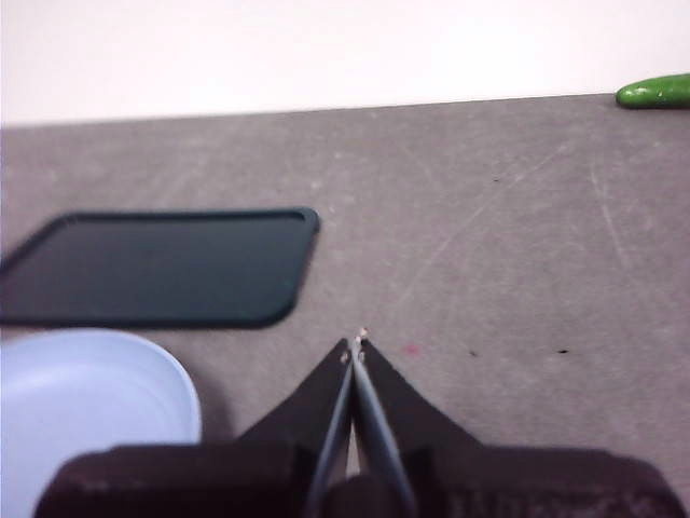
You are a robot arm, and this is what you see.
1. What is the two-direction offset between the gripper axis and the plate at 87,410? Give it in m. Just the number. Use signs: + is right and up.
(-0.155, -0.114)
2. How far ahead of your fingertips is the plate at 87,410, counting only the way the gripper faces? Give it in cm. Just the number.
12.9
